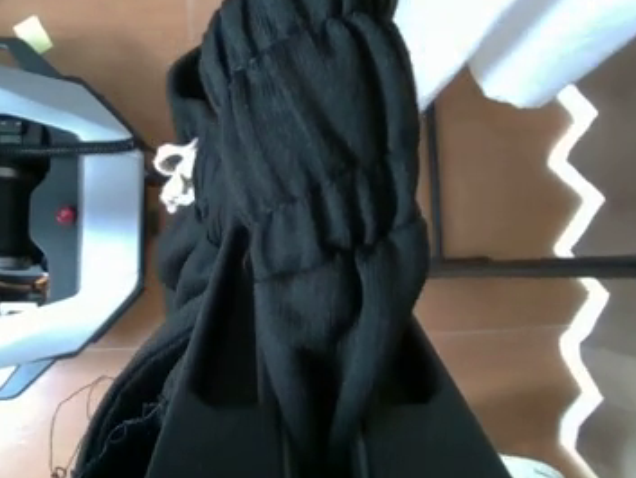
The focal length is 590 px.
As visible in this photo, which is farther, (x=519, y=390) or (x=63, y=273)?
(x=519, y=390)

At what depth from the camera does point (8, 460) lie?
1.113m

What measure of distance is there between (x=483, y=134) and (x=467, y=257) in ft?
0.857

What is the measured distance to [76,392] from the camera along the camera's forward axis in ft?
3.744

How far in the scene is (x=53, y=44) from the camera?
116.3cm

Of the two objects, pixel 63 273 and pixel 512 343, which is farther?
pixel 512 343

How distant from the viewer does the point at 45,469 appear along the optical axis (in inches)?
44.40

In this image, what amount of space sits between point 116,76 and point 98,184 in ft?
1.224

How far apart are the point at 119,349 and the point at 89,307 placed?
268 millimetres

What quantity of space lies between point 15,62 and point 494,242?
1003 millimetres

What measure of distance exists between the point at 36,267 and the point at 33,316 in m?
0.102

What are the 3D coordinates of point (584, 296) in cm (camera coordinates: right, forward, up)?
(56.5, 130.2, -12.5)

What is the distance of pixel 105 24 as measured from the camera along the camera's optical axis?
46.70 inches

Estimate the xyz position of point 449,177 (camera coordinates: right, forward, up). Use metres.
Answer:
(0.272, 1.258, 0.128)

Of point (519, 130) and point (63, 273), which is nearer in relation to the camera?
point (63, 273)

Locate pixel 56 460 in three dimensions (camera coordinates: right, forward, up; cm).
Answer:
(-54.2, 113.2, -46.2)

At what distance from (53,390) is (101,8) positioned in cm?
81.3

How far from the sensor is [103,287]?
92.1 cm

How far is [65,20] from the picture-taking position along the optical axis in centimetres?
117.0

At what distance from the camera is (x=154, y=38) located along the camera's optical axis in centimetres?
120.5

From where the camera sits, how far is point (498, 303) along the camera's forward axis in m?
1.267
